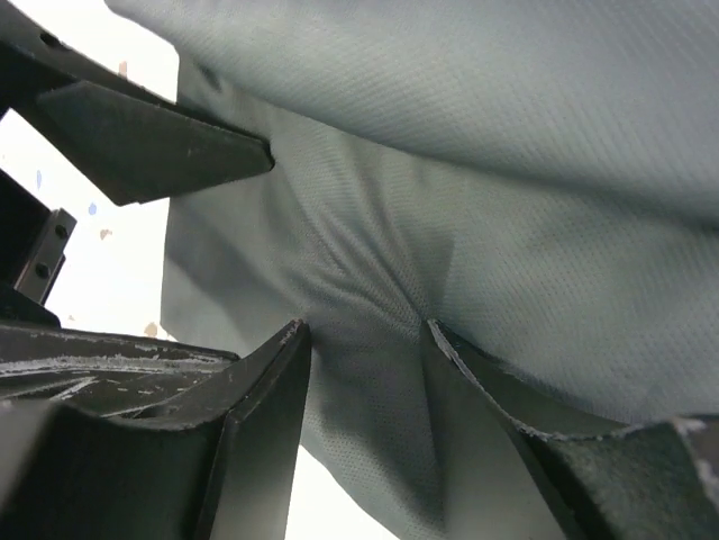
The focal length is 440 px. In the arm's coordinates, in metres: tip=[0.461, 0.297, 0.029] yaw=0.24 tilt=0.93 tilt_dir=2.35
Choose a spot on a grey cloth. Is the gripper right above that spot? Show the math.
Grey cloth: pixel (498, 169)
Spot straight below the gripper: (364, 330)
Error right in the image ~ 0.051 m
Error up in the image ~ 0.047 m
Image right, in the arm's axes = (cos(yaw), sin(yaw)) = (cos(0.24), sin(0.24)) = (0.971, 0.238)
Image up, in the arm's axes = (-sin(yaw), cos(yaw)) = (-0.238, 0.971)
Move = error right * image right + error up * image up = 0.051 * (0.971, 0.238) + 0.047 * (-0.238, 0.971) = (0.038, 0.058) m
New position = tip + move = (0.461, 0.297) + (0.038, 0.058) = (0.499, 0.355) m
Length of the move = sqrt(0.038**2 + 0.058**2) = 0.069 m
Lined up (within 0.02 m)? 0.069 >= 0.02, so no
